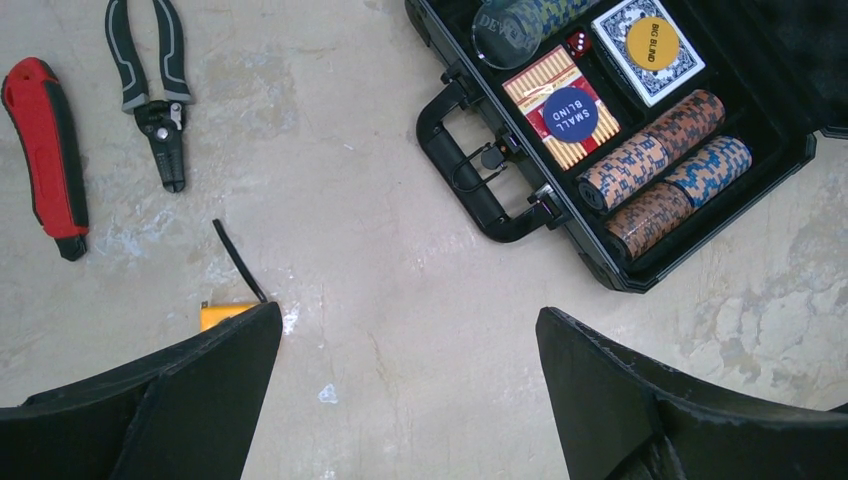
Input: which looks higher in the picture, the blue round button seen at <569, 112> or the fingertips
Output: The blue round button seen at <569, 112>.
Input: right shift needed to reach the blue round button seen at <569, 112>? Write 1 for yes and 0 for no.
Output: 1
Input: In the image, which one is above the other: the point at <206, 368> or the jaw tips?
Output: The jaw tips.
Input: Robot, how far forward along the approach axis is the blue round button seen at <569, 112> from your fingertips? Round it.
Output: 25 centimetres.
